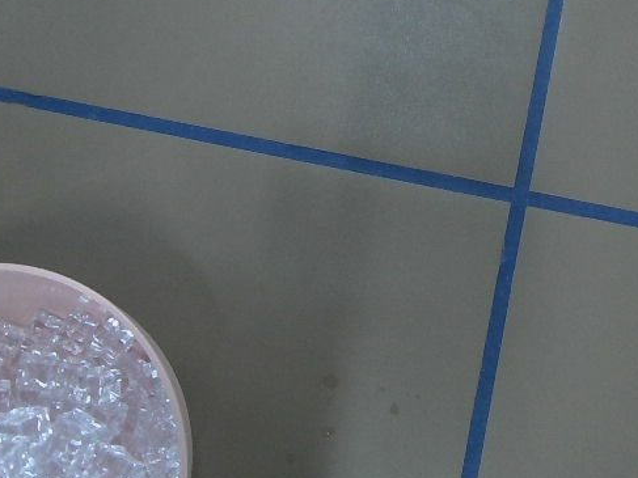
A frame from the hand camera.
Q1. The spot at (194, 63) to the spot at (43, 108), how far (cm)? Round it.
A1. 11cm

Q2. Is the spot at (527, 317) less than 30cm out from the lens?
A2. no

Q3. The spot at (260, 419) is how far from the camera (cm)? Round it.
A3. 38cm

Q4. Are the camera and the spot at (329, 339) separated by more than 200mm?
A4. yes

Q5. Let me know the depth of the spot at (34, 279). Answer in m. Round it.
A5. 0.32m

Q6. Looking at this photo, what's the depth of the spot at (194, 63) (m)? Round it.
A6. 0.42m

